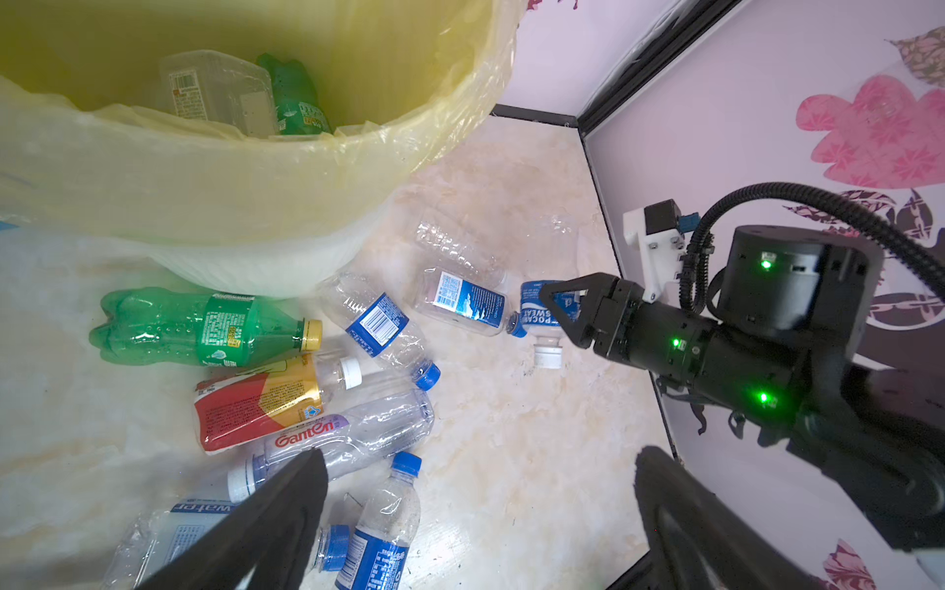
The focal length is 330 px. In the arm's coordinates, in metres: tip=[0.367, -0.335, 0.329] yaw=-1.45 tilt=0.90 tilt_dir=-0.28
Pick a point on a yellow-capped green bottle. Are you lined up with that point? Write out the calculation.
Yellow-capped green bottle: pixel (169, 327)
Going straight down, the gripper lands at: (352, 427)
Gap right in the picture ≈ -0.151 m
Gap up in the picture ≈ 0.075 m
Picture right, in the arm's axes = (cos(yaw), sin(yaw)) = (cos(-1.45), sin(-1.45)) = (0.121, -0.993)
Picture up, in the arm's axes = (-sin(yaw), cos(yaw)) = (0.993, 0.121)
Move = gap right * picture right + gap up * picture up = -0.151 * (0.121, -0.993) + 0.075 * (0.993, 0.121) = (0.056, 0.159) m
New position = tip + move = (0.367, -0.335) + (0.056, 0.159) = (0.423, -0.176) m
Length of the move = sqrt(0.056^2 + 0.159^2) = 0.169 m
Lined up (within 0.02 m)? 0.169 >= 0.02, so no
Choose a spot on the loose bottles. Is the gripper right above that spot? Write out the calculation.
Loose bottles: pixel (358, 424)
Going straight down, the gripper lands at: (352, 427)
Gap right in the picture ≈ 0.006 m
Gap up in the picture ≈ 0.002 m
Picture right, in the arm's axes = (cos(yaw), sin(yaw)) = (cos(-1.45), sin(-1.45)) = (0.121, -0.993)
Picture up, in the arm's axes = (-sin(yaw), cos(yaw)) = (0.993, 0.121)
Move = gap right * picture right + gap up * picture up = 0.006 * (0.121, -0.993) + 0.002 * (0.993, 0.121) = (0.003, -0.006) m
New position = tip + move = (0.367, -0.335) + (0.003, -0.006) = (0.370, -0.341) m
Length of the move = sqrt(0.003^2 + (-0.006)^2) = 0.007 m
Lined up (within 0.02 m)? 0.007 < 0.02, so yes
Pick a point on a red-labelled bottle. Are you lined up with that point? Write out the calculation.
Red-labelled bottle: pixel (245, 408)
Going straight down, the gripper lands at: (352, 427)
Gap right in the picture ≈ -0.088 m
Gap up in the picture ≈ 0.016 m
Picture right, in the arm's axes = (cos(yaw), sin(yaw)) = (cos(-1.45), sin(-1.45)) = (0.121, -0.993)
Picture up, in the arm's axes = (-sin(yaw), cos(yaw)) = (0.993, 0.121)
Move = gap right * picture right + gap up * picture up = -0.088 * (0.121, -0.993) + 0.016 * (0.993, 0.121) = (0.005, 0.089) m
New position = tip + move = (0.367, -0.335) + (0.005, 0.089) = (0.372, -0.246) m
Length of the move = sqrt(0.005^2 + 0.089^2) = 0.089 m
Lined up (within 0.02 m)? 0.089 >= 0.02, so no
